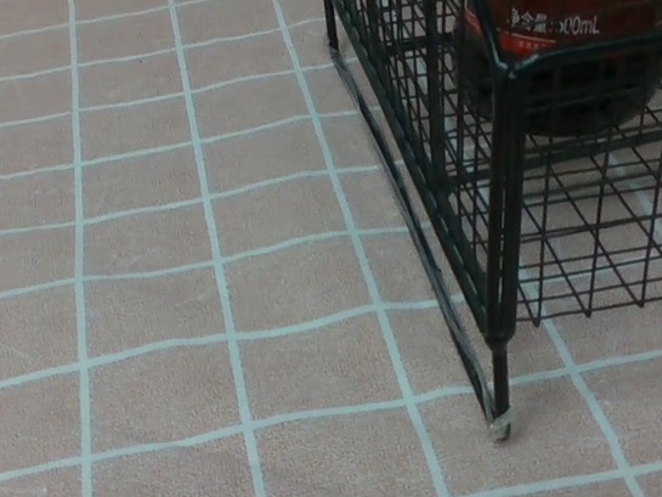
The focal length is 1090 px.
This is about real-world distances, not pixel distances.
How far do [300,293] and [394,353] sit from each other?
0.049 metres

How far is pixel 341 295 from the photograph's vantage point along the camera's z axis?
0.400 m

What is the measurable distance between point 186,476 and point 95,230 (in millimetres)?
141

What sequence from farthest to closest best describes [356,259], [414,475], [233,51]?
1. [233,51]
2. [356,259]
3. [414,475]

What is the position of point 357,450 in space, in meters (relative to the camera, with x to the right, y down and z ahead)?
(0.008, 0.063, 0.338)

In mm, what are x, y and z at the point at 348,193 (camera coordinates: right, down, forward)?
(7, -22, 449)

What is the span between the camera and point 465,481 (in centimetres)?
32.4

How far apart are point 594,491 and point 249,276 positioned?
0.156 metres

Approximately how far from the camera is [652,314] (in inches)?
14.66

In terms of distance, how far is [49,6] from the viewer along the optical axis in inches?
23.67

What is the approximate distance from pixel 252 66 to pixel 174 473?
0.251 meters

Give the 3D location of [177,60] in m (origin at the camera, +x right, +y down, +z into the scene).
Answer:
(-0.076, -0.093, 0.545)

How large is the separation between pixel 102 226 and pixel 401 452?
175 mm

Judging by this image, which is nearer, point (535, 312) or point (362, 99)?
point (535, 312)

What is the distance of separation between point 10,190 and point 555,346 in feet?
0.804

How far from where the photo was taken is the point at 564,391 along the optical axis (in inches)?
13.64

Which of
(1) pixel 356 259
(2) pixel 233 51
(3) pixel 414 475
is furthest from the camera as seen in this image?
(2) pixel 233 51

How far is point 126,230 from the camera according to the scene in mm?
442

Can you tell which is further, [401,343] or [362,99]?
[362,99]

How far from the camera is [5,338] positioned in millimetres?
395

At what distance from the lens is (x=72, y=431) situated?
357 mm

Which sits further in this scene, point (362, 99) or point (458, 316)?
point (362, 99)

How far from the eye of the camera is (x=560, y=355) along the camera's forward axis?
35.9 cm
